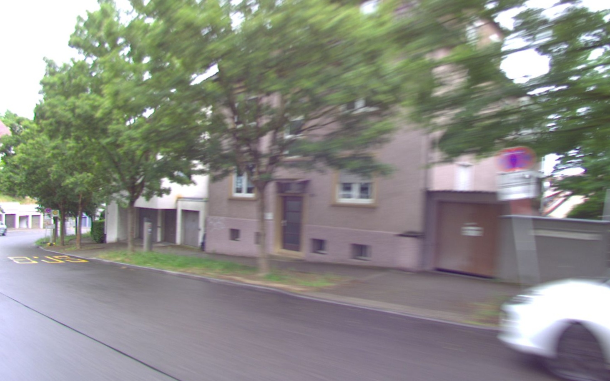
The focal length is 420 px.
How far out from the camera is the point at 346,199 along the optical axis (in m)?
14.5

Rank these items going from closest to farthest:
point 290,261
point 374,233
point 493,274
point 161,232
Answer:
point 493,274 → point 374,233 → point 290,261 → point 161,232

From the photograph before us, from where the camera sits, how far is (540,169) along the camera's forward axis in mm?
21862

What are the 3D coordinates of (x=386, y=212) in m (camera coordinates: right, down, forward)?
(2.64, 0.71, 13.31)

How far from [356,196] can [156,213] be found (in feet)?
63.5

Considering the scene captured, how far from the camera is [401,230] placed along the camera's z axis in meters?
12.9

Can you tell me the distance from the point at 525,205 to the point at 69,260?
19.2m

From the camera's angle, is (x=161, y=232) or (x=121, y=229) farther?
(x=121, y=229)

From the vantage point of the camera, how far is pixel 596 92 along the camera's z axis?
23.7 feet

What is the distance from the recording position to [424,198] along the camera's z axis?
1246 cm

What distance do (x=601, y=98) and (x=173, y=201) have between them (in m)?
22.9

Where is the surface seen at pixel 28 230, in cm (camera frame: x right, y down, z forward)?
(-4650, 658, 7141)

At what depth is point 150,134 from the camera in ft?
43.0

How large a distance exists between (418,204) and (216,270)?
21.8 ft

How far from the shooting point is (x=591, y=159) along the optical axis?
15.8 m

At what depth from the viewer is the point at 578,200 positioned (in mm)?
37859

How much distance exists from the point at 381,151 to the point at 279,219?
207 inches

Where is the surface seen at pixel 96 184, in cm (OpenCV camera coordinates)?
(-1019, -24, 2076)

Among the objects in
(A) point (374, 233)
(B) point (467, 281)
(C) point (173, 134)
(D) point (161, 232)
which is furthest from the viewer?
(D) point (161, 232)

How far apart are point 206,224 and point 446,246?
11.9m

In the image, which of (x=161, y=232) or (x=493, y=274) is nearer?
(x=493, y=274)

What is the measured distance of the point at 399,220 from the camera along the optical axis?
42.6ft

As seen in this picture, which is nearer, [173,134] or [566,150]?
[566,150]
